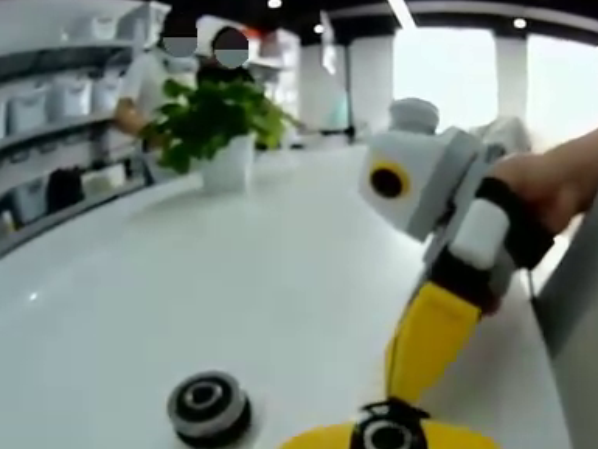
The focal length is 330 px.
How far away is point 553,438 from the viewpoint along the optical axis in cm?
9.2

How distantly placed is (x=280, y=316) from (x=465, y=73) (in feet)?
16.96

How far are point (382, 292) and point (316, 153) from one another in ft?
4.46

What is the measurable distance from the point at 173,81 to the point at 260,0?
4162mm

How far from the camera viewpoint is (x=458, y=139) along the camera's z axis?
0.18 metres

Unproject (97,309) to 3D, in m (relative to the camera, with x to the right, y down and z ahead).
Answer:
(-0.215, 0.075, 0.289)

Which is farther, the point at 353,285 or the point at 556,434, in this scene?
the point at 353,285

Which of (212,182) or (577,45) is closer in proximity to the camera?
(212,182)

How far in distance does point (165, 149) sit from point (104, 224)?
0.756ft

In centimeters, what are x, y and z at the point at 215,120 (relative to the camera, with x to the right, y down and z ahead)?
(-20.1, -24.0, 72.5)

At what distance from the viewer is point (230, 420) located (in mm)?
127

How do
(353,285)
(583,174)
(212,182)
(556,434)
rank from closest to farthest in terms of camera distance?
(556,434), (583,174), (353,285), (212,182)

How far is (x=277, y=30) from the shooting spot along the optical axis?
4164mm

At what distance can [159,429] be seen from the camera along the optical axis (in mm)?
143

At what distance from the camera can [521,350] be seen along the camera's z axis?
155 mm

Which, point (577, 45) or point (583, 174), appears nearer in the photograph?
point (583, 174)

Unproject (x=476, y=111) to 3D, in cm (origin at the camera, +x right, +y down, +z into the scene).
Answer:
(249.4, -178.6, 421.4)

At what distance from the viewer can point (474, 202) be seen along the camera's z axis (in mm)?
138

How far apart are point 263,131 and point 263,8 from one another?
4229 mm

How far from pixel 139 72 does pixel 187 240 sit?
123.4cm

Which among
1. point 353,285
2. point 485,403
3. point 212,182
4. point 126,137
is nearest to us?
point 485,403

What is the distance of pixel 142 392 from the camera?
17.2 centimetres

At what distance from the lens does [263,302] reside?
26.1 centimetres
